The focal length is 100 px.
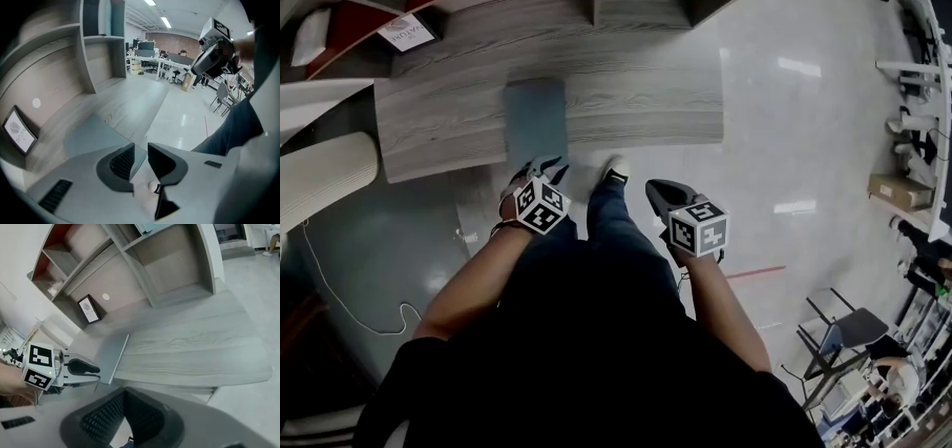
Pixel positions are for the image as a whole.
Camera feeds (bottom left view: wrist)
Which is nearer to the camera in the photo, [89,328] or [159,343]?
[159,343]

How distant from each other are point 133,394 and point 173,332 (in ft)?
0.899

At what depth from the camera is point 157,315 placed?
42.3 cm

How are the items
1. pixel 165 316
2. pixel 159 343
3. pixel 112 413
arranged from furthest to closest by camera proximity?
pixel 165 316
pixel 159 343
pixel 112 413

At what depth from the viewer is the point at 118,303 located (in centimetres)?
64.0

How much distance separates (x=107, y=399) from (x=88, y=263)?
0.611m

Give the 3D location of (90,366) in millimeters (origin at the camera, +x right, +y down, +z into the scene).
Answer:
(-144, 92, 270)

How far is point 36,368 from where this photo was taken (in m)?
0.129

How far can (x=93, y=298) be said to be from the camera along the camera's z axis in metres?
0.641

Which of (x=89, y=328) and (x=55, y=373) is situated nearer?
(x=55, y=373)

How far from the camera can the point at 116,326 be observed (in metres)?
0.524

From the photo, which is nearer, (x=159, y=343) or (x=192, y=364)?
(x=192, y=364)

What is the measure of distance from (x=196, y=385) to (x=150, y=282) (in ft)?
1.557

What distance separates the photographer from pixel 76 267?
34.9 centimetres

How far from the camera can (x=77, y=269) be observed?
0.367 meters

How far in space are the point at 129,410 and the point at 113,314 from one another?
0.620 metres

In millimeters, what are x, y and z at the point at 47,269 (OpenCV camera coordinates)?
(-632, -484, 470)

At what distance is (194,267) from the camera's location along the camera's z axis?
39.1 centimetres

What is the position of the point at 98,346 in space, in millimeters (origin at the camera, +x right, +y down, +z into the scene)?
(-210, 54, 490)

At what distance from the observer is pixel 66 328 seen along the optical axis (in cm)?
106.3

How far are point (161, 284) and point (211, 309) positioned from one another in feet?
0.929

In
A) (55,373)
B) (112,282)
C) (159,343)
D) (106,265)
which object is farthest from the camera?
(112,282)

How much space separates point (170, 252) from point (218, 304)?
28.8 cm
